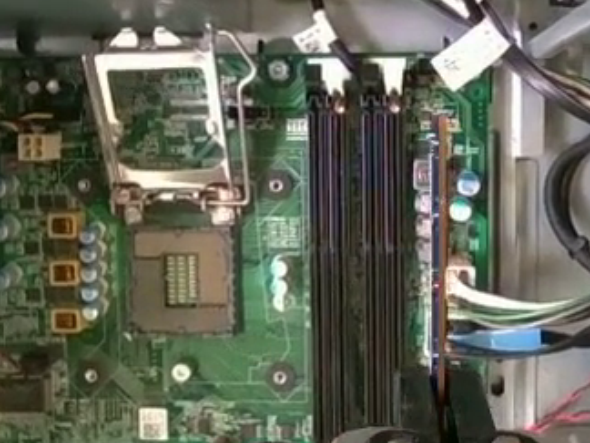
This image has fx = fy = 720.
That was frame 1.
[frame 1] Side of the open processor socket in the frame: left.
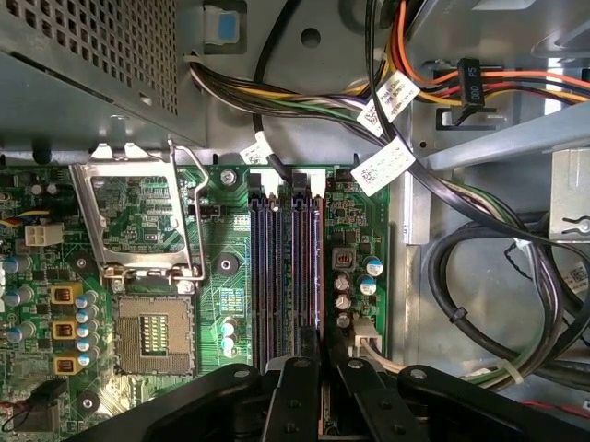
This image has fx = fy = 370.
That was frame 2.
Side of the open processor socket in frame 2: left.
